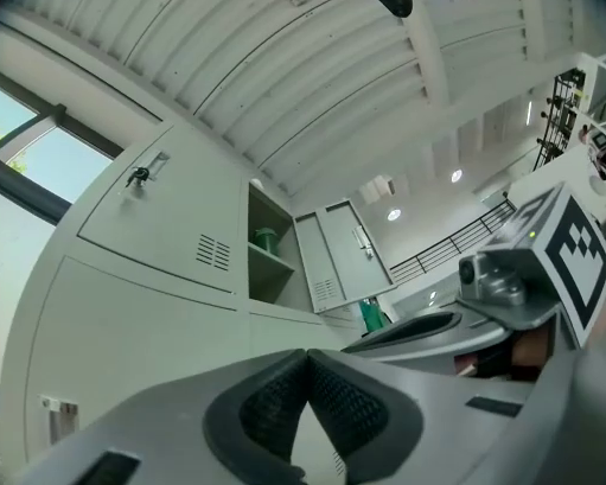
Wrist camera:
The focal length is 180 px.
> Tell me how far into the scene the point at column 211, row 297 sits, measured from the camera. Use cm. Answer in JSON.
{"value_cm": 25.6}
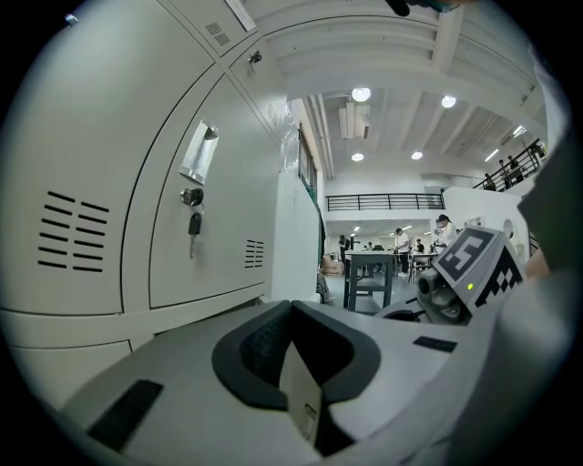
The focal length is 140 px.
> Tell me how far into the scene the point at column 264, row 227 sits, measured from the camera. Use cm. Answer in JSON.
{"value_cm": 34.1}
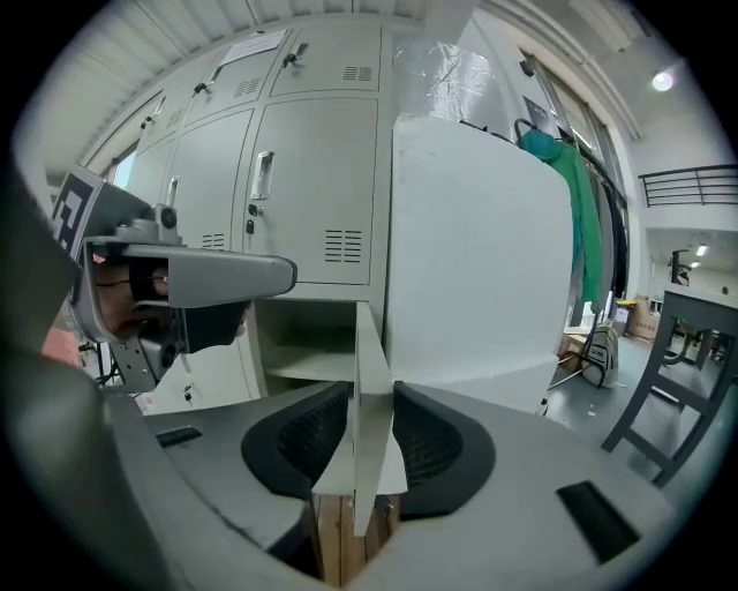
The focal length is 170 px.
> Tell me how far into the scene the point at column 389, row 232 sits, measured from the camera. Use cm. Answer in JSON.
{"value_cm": 32.1}
